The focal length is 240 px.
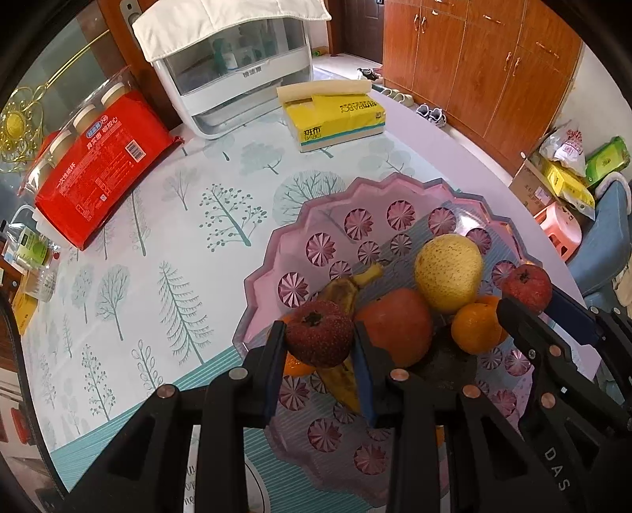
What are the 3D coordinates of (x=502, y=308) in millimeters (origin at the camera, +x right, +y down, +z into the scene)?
(101, 22, 101)

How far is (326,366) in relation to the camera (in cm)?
10.3

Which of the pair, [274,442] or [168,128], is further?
[168,128]

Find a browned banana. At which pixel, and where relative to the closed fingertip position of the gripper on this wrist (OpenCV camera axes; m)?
[344,296], offset (0.024, -0.012, 0.063)

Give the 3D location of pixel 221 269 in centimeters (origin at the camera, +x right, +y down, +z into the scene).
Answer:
(-10.7, 0.2, 26.5)

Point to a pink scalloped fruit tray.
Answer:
[316,213]

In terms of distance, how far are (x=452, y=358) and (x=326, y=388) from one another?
0.326 feet

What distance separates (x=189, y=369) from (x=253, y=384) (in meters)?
0.200

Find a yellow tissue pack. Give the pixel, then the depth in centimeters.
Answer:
(336, 118), 28.3 centimeters

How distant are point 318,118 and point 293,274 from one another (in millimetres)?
224

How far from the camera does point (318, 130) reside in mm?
292

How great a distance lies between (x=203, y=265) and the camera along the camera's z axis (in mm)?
270

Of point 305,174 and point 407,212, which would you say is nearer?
point 407,212

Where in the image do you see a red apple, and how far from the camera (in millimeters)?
(395, 328), 160 millimeters

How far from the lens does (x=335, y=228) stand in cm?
21.3

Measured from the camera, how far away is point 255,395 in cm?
7.1

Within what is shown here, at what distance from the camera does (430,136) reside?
0.322 m

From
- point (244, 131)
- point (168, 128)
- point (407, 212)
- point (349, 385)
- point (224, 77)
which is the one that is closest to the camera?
point (349, 385)

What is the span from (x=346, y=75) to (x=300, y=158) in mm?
2301

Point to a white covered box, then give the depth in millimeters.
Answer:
[237, 67], 267 millimeters

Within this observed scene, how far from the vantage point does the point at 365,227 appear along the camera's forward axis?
221 millimetres

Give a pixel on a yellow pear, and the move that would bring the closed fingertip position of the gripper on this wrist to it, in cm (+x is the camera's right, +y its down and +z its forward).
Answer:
[448,272], offset (9.8, -3.1, 2.7)

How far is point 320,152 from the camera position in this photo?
322mm
